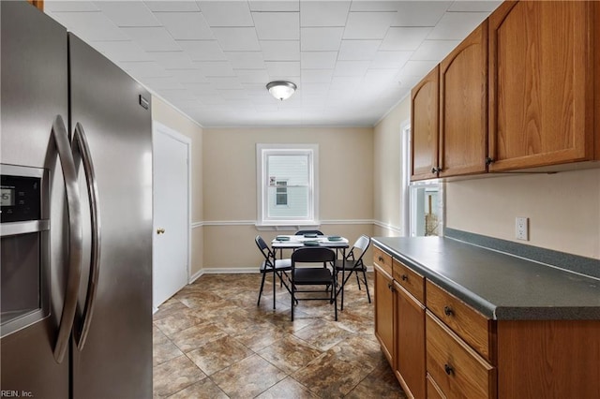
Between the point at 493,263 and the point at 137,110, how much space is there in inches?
71.9

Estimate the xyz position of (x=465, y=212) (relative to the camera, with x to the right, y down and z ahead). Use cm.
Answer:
(121, 9, 211)

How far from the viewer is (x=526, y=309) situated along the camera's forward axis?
2.98 feet

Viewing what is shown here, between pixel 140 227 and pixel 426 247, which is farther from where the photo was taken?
pixel 426 247

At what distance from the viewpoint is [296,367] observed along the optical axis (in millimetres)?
2133

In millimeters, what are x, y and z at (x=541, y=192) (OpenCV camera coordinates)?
(1211, -35, 1448)

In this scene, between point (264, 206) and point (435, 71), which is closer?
point (435, 71)

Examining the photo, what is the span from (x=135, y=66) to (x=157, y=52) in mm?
392

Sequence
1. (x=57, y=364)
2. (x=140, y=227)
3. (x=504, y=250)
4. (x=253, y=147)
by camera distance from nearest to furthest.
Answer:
(x=57, y=364)
(x=140, y=227)
(x=504, y=250)
(x=253, y=147)

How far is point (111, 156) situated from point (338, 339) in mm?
2277

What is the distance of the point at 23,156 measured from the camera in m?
0.72

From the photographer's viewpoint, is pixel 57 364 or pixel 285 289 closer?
pixel 57 364

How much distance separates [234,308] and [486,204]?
267cm

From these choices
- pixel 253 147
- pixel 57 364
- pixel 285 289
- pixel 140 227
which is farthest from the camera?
pixel 253 147

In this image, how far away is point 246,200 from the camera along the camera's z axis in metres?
4.72

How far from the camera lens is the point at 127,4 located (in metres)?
1.70

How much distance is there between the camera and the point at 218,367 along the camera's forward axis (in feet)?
7.02

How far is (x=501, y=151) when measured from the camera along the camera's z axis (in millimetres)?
1318

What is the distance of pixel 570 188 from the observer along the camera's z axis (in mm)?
1294

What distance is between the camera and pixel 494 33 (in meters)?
1.34

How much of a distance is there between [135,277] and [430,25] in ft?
7.53

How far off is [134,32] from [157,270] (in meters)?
2.39

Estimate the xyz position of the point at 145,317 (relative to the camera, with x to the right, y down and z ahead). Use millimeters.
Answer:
(-709, 541, 1327)
